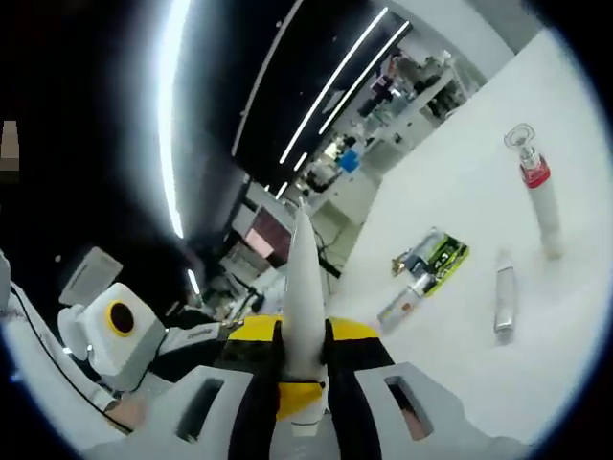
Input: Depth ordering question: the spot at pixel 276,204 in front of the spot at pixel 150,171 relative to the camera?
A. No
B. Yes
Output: A.
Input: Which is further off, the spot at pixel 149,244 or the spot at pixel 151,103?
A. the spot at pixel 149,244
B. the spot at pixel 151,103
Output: A.
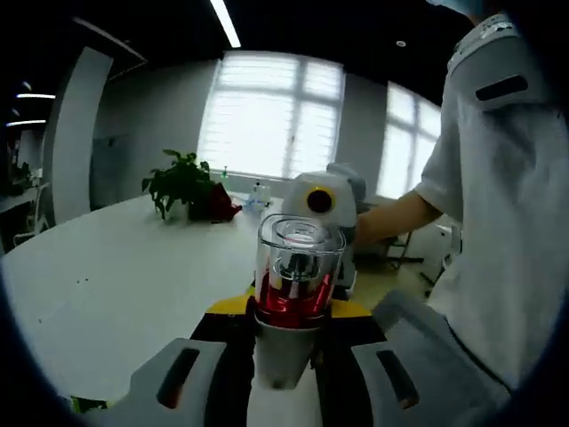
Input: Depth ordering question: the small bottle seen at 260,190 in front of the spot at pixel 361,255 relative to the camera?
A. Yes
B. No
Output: A.
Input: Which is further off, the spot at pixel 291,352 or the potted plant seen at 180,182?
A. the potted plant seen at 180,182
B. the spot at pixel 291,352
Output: A.
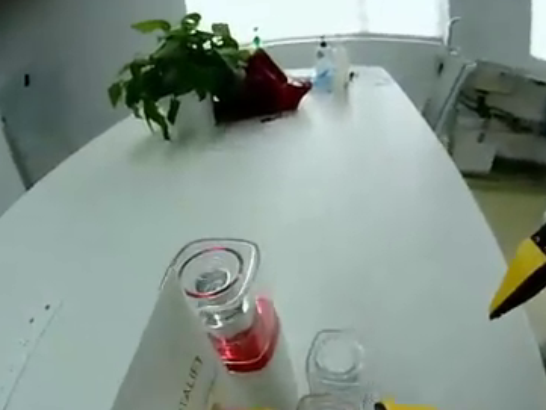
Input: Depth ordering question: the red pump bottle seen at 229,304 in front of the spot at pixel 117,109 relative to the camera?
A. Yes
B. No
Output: A.
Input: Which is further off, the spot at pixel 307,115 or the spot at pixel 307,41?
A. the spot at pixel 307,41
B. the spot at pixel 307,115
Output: A.
